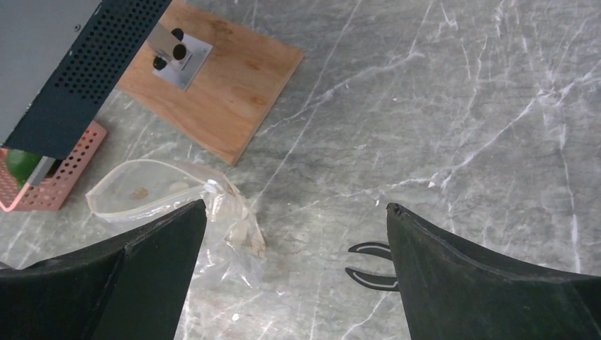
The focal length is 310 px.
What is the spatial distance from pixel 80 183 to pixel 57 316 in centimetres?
68.8

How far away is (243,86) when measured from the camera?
0.526 meters

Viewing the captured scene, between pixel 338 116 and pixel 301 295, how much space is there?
0.870ft

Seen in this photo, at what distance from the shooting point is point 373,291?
1.304 ft

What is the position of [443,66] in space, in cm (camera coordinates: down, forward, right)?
(-14.7, 43.8, 19.7)

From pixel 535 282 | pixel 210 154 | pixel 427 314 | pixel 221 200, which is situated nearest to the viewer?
pixel 535 282

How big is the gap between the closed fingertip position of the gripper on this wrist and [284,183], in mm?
325

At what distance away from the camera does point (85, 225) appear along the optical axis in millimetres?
585

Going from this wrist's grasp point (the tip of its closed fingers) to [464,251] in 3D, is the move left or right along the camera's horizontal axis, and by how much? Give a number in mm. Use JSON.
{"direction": "right", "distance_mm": 50}

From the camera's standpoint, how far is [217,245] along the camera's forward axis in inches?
14.81

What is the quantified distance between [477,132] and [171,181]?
0.397m

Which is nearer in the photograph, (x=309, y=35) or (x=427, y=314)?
(x=427, y=314)

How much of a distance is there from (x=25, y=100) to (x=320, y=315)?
1.254 ft

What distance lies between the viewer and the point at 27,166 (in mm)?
533

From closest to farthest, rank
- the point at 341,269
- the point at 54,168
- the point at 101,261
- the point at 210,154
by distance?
the point at 101,261, the point at 341,269, the point at 210,154, the point at 54,168

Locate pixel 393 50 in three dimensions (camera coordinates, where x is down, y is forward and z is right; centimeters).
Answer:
(-18.0, 46.8, 13.4)

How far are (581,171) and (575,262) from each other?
105 mm

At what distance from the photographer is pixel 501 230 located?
369 mm

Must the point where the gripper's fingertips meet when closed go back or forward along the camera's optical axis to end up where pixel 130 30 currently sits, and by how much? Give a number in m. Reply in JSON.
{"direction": "forward", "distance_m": 0.091}

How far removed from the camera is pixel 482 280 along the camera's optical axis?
0.219 ft

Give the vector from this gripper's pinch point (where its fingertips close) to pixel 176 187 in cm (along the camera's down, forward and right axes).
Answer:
(0.4, 22.6, -15.2)

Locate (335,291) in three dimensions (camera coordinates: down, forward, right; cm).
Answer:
(16.5, 41.2, 4.0)

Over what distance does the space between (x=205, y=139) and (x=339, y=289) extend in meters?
0.325

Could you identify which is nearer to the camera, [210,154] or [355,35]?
[355,35]

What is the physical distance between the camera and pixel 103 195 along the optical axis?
417mm

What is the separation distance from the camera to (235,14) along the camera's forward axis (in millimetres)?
589
